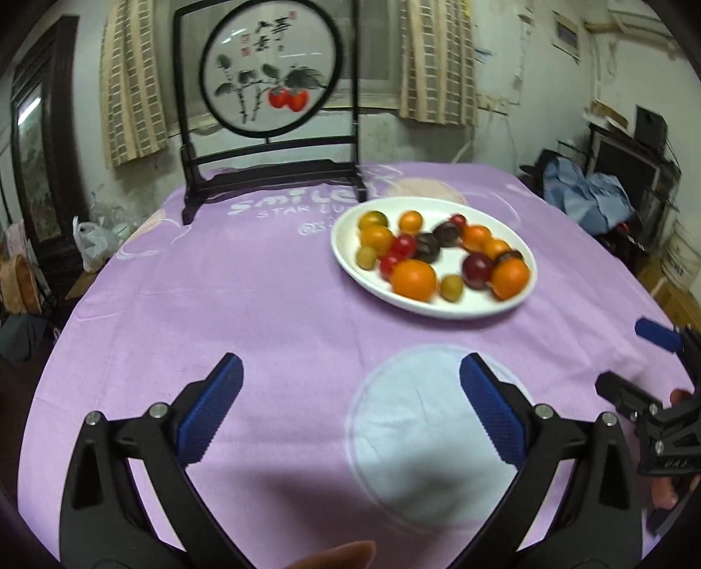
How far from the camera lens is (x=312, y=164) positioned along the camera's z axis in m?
0.495

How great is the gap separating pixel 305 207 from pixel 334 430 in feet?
1.142

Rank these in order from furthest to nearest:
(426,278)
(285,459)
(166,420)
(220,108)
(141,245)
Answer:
(220,108) → (141,245) → (426,278) → (285,459) → (166,420)

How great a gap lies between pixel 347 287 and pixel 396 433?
0.531 ft

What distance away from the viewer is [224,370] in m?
0.091

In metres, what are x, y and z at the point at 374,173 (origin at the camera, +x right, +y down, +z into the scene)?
(0.054, -0.235, 0.573)

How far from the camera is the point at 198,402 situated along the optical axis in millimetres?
70

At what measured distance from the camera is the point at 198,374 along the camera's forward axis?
19.8 centimetres

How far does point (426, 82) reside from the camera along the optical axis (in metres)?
0.724

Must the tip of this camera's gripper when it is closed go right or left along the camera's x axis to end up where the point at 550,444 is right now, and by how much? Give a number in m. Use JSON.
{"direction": "right", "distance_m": 0.055}

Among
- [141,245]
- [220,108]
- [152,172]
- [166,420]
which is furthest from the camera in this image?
[152,172]

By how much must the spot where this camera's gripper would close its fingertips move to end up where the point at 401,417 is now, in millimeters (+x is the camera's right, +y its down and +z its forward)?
(37, 68, 46)

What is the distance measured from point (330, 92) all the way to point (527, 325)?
0.442 meters

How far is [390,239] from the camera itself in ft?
1.008

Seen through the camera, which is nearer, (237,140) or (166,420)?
(166,420)

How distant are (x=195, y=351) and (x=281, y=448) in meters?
0.125

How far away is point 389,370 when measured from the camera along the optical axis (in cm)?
20.9

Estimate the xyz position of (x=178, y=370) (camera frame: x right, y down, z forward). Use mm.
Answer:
(-156, 84, 198)

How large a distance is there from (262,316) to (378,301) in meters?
0.118

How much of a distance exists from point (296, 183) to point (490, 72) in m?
1.117

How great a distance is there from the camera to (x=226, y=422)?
16.8 cm

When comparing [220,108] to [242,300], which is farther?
[220,108]

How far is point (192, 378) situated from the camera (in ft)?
0.637

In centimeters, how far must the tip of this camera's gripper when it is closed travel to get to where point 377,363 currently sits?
9.4

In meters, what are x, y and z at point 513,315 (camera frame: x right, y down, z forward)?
(0.176, 0.040, 0.250)

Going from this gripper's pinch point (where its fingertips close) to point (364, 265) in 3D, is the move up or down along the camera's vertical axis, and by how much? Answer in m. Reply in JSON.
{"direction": "up", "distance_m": 0.049}

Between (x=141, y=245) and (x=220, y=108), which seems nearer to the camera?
(x=141, y=245)
